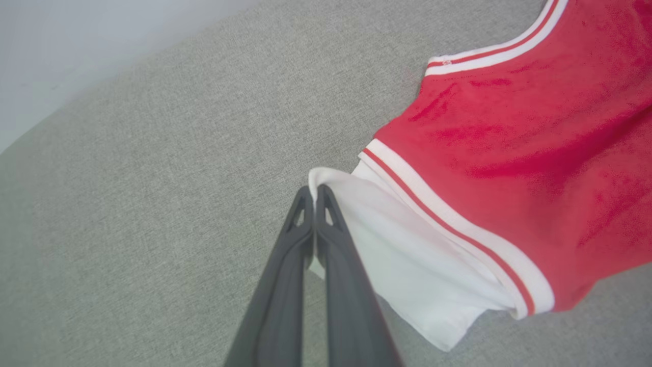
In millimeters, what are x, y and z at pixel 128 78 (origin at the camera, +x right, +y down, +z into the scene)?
(-196, -96, 241)

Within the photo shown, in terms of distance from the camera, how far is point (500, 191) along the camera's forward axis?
0.16 metres

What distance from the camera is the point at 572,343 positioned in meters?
0.14

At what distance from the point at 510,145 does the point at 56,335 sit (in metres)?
0.35

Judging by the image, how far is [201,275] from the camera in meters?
0.17

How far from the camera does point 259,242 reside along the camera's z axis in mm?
168

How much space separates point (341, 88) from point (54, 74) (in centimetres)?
46.9

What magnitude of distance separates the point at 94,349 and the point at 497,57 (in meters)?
0.36

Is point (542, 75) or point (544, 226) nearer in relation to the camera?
point (544, 226)

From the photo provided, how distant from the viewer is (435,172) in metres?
0.17

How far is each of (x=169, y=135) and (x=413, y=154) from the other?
19.3cm

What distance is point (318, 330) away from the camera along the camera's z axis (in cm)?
14.9

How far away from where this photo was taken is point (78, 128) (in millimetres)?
225

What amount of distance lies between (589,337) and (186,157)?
0.30 meters

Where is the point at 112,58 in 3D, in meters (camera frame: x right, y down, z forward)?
(-0.341, -0.186, 0.383)

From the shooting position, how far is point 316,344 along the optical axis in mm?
147

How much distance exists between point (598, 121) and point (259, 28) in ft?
0.93

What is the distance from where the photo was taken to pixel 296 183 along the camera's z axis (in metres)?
0.18

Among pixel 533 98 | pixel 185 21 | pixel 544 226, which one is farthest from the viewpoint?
pixel 185 21

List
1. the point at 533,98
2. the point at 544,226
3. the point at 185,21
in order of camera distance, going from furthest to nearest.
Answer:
1. the point at 185,21
2. the point at 533,98
3. the point at 544,226

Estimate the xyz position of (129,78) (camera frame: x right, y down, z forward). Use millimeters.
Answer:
(-194, -96, 241)

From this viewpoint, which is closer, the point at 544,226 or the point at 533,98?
the point at 544,226
